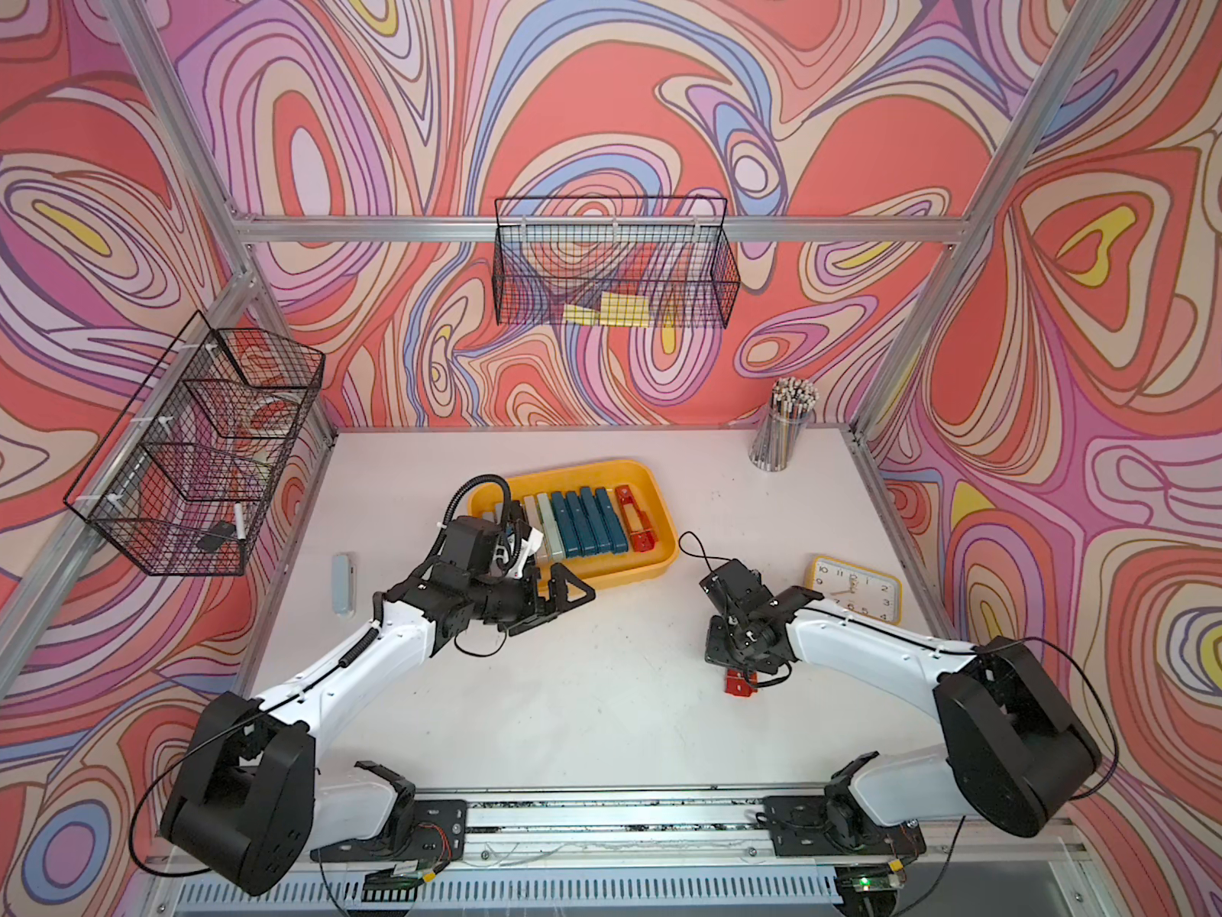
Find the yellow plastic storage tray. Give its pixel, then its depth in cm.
(652, 483), 105.7 cm
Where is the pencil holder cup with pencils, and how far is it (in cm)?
(793, 400), 102.6 cm
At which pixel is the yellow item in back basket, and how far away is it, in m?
(612, 304), 0.925 m
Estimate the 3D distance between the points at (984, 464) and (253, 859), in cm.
107.2
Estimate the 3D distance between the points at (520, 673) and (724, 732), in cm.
32.2
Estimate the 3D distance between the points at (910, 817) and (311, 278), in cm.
115.2
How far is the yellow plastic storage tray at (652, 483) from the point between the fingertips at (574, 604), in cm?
34.1
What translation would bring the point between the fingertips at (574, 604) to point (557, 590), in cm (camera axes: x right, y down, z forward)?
-2.3, -3.8, -9.2
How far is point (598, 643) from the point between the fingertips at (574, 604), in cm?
15.3
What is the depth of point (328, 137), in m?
0.83
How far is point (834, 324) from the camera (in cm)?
108.1
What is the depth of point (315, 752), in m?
0.42
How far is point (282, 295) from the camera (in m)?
1.01
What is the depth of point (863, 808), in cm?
63.4
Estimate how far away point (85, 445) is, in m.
0.65
